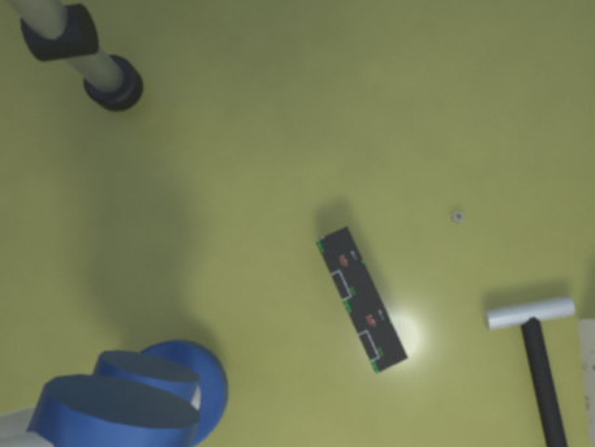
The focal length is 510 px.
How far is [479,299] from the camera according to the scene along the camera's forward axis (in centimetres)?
65.3

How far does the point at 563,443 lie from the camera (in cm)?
59.9

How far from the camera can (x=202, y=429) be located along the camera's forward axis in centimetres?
62.3

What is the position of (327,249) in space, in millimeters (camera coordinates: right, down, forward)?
(38, 32, 641)

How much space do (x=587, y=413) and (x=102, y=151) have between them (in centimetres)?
71.8

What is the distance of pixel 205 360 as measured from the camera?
63.3 centimetres

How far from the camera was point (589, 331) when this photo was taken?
610 mm

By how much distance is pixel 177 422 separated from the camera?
0.331m

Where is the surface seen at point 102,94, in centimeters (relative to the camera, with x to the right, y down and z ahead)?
(-25.2, -16.8, 69.0)

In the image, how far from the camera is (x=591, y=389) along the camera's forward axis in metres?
0.608

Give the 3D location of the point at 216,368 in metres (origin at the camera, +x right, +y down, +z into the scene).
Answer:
(-0.096, 0.175, 0.635)

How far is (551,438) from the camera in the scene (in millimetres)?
603

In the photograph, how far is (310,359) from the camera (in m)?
0.659
